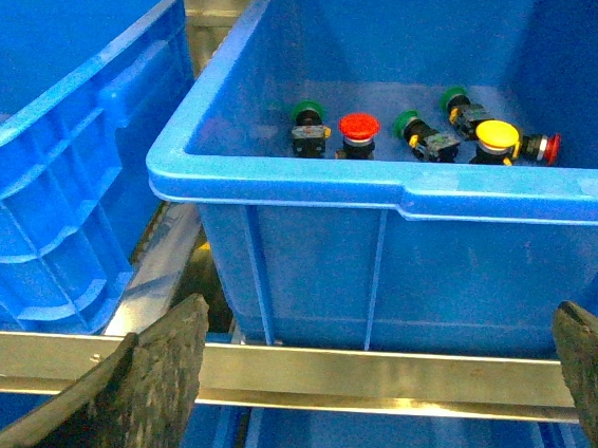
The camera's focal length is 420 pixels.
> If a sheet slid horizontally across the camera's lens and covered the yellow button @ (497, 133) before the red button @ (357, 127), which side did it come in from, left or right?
Right.
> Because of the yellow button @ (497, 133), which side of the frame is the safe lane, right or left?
Left.
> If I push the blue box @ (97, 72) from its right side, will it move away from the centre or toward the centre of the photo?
Away from the centre.
